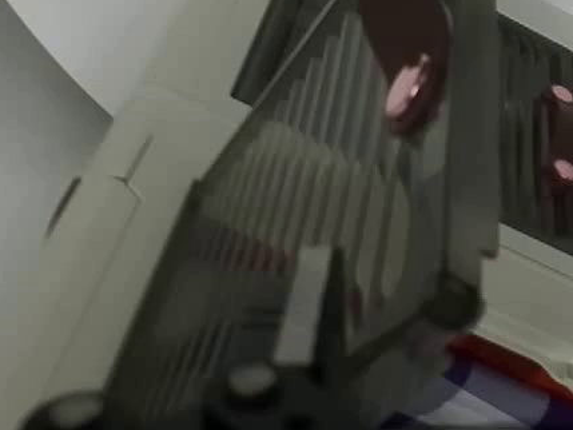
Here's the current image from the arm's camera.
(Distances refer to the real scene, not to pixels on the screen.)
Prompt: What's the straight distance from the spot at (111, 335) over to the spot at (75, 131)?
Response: 51.8 cm

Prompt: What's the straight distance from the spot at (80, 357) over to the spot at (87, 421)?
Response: 25.1 cm

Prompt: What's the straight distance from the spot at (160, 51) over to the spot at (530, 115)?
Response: 21.9 cm

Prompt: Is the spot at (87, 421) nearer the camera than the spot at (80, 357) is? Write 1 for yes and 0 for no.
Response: 1

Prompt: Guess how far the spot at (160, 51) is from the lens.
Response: 47.2 cm

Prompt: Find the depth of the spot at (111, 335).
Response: 36.5 cm

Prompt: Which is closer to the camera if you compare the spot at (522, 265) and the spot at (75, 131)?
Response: the spot at (522, 265)

